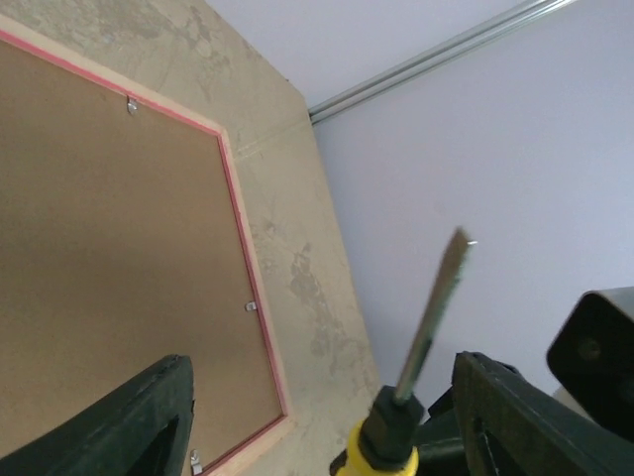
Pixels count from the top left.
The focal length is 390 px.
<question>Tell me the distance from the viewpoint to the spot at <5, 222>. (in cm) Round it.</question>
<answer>21 cm</answer>
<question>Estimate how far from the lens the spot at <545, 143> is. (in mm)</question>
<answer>673 mm</answer>
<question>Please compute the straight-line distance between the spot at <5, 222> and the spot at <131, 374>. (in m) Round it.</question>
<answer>0.12 m</answer>
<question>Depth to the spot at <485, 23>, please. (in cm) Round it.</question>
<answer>72 cm</answer>
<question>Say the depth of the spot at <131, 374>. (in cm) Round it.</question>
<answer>25 cm</answer>
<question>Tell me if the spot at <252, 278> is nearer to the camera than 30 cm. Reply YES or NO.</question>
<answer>NO</answer>
